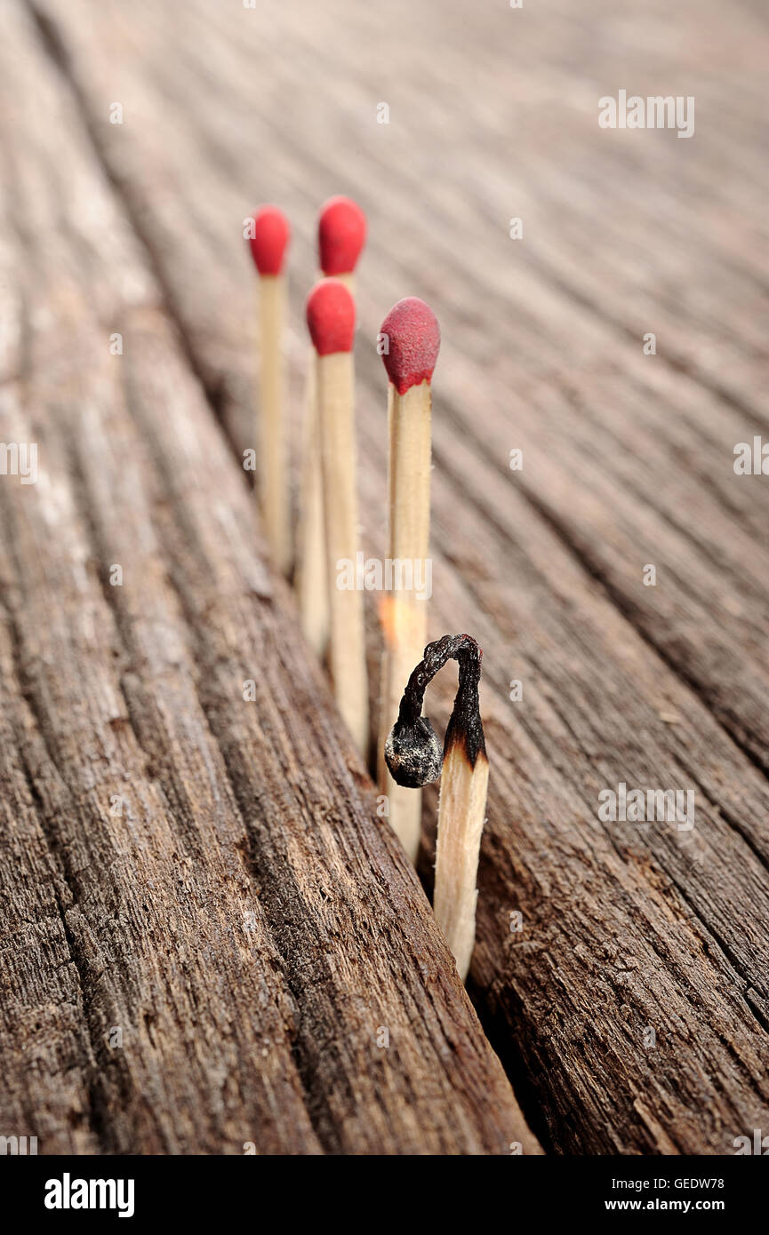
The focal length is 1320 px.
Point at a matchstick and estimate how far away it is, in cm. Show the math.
Pixel: (407, 524)
Edge pixels: (412, 297), (412, 860)
Size in the image = 860 - 297 = 563 px
Real size: about 2.8 cm
Distance = focal length * real size / size in the image = 1320 * 2.8 / 563 = 6.6 cm
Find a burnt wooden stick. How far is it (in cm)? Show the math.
Pixel: (454, 783)
Edge pixels: (436, 640), (461, 978)
Size in the image = sqrt((461 - 436)^2 + (978 - 640)^2) = 339 px
Real size: about 1.6 cm
Distance = focal length * real size / size in the image = 1320 * 1.6 / 339 = 6.2 cm
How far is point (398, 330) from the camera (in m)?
0.063
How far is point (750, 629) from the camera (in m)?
0.088
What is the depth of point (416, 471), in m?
0.065
